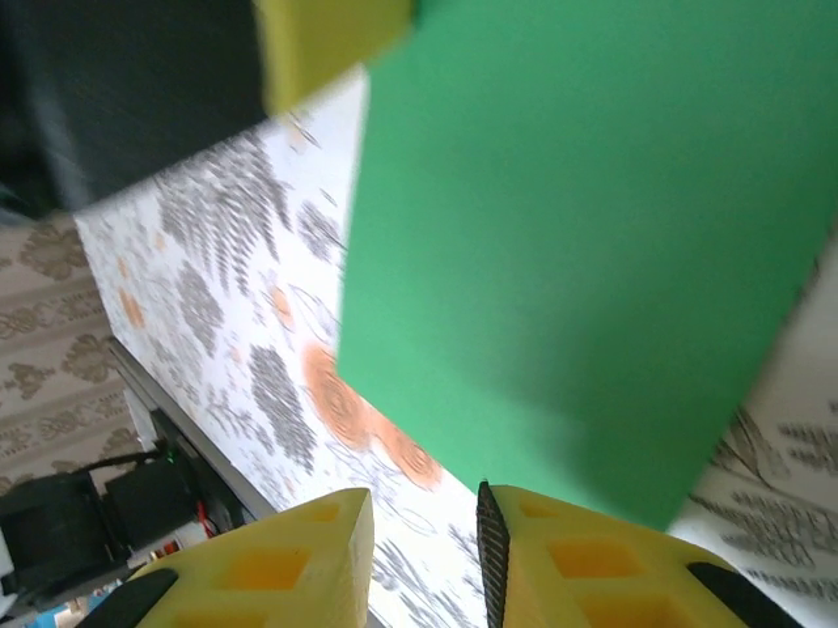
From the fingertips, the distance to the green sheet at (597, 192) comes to 63 mm.
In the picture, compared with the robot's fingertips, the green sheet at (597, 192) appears higher.
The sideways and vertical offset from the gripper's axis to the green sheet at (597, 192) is 28 mm to the right and 54 mm up.
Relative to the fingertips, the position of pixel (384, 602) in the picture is lower.
